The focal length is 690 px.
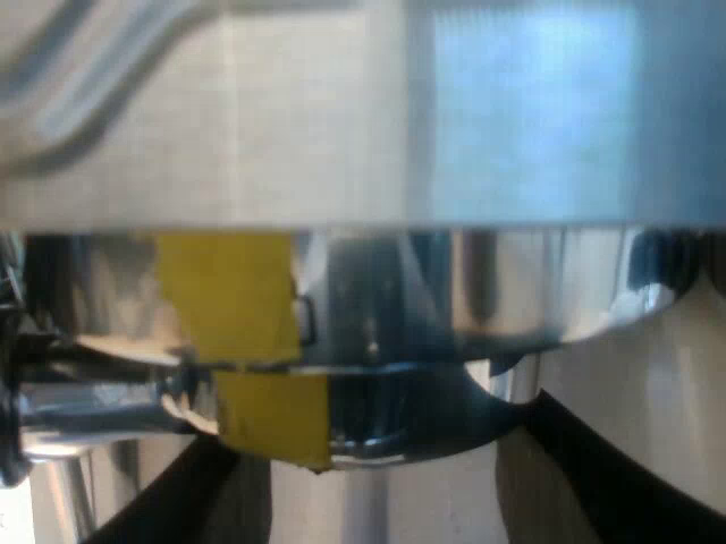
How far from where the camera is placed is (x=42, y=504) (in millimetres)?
192

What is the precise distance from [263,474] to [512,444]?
0.132 ft

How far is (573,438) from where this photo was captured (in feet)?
0.31

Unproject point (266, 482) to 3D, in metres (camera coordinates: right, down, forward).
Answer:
(-0.018, 0.033, 0.115)

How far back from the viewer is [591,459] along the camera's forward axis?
3.46 inches

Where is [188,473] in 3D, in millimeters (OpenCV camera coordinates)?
(-24, 24, 90)

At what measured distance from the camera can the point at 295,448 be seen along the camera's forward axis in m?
0.09

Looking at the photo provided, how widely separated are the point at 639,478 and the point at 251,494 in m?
0.06

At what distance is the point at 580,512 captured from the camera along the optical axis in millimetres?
83

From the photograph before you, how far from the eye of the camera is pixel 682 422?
6.90 inches

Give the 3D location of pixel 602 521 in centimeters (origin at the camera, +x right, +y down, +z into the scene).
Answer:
(2.6, 2.6, 7.8)

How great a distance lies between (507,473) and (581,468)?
31 mm

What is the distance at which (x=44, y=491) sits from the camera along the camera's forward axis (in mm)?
191

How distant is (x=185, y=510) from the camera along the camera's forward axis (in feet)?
0.27

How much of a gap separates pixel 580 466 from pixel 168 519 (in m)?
0.05

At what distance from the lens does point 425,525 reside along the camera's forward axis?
0.603 ft
